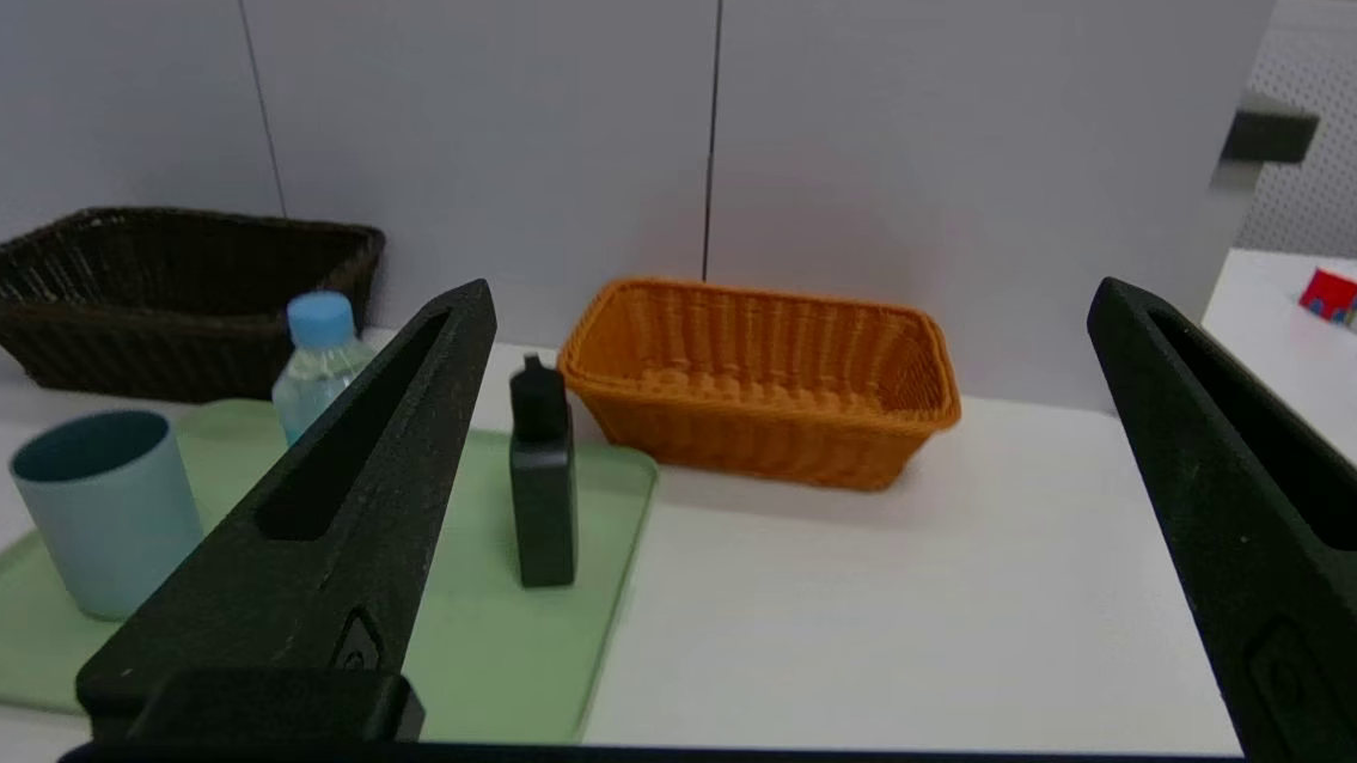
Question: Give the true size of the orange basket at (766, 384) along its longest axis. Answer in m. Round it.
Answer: around 0.28 meters

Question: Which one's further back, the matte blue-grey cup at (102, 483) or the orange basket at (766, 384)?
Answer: the orange basket

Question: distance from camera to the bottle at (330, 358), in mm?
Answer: around 426 millimeters

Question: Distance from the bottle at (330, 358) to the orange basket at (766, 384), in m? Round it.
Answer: around 0.38 meters

